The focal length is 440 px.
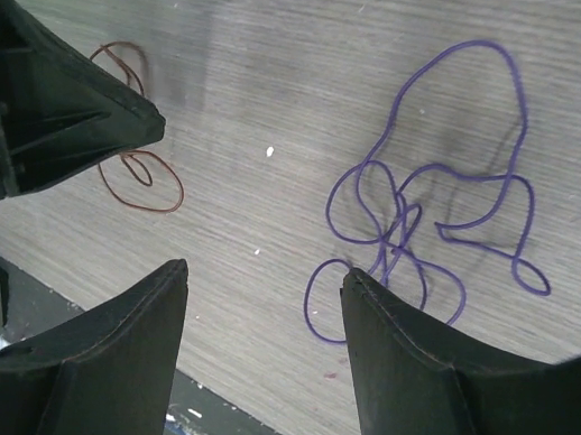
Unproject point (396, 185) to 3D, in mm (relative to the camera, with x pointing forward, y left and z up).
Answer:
(214, -51, 15)

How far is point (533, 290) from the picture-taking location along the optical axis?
20.1 centimetres

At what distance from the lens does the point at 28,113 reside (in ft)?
0.561

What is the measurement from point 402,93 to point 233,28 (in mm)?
94

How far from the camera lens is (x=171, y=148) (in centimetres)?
26.9

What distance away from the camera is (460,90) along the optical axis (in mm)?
190

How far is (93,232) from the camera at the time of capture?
328 mm

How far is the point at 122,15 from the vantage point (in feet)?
0.838

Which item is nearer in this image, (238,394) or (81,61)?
(81,61)

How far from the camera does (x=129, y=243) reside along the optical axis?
0.313 metres

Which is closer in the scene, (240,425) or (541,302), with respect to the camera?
(541,302)

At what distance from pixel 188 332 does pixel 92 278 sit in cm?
9.8

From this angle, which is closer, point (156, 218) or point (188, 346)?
point (156, 218)

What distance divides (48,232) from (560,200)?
14.00 inches

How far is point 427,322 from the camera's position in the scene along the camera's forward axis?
0.095m

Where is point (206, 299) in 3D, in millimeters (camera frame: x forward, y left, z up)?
(295, 57, -56)

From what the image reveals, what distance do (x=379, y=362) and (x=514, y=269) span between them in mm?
131
